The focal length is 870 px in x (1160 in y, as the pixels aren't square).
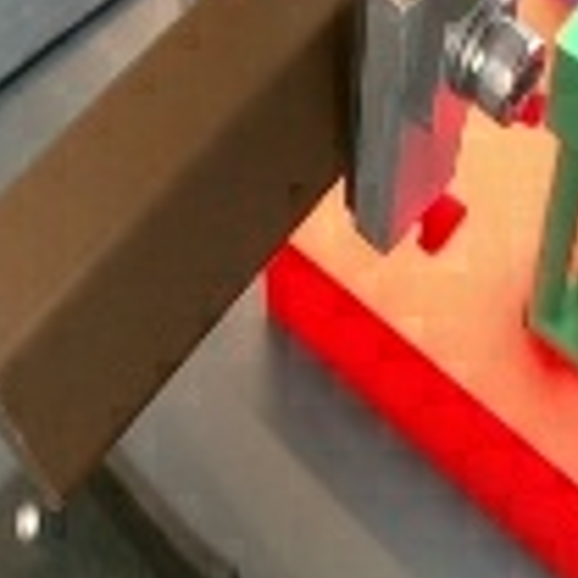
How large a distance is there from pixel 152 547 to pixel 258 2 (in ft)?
0.71

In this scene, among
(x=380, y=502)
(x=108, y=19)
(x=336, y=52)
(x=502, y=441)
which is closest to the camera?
(x=336, y=52)

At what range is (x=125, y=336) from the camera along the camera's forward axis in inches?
4.57

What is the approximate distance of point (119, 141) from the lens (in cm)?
11.5

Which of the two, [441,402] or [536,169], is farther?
[536,169]

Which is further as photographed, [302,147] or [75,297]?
[302,147]

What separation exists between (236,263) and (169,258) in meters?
0.01

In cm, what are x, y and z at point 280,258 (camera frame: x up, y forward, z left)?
(1.0, 36.8, 0.4)

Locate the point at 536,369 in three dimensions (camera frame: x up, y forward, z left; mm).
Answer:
(-22, 317, -90)

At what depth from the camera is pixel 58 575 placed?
33.3cm

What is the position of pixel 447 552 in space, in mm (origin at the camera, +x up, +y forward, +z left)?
(-77, 339, -61)

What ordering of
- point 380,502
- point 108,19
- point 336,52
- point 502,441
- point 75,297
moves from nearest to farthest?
point 75,297 → point 336,52 → point 502,441 → point 380,502 → point 108,19

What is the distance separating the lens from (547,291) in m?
0.31

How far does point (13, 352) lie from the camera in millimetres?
103

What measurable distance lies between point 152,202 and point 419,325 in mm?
229

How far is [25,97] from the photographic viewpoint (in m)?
0.48

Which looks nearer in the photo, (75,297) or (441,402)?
(75,297)

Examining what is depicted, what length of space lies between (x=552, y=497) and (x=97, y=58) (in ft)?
1.03

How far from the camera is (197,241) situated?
12.0 cm

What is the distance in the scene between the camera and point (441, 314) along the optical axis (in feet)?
1.09

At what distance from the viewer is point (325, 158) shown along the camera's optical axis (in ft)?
0.44

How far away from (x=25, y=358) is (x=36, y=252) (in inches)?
0.41
